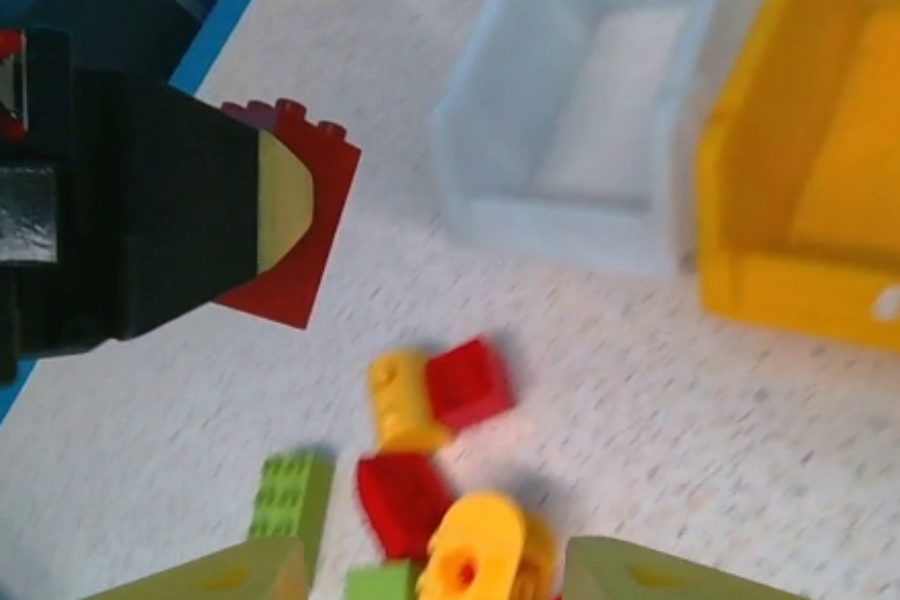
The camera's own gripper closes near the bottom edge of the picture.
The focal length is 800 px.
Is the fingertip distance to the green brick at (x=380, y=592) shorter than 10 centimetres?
No
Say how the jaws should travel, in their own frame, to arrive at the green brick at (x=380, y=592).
1.9 centimetres left, then 18.5 centimetres down, then 16.6 centimetres forward
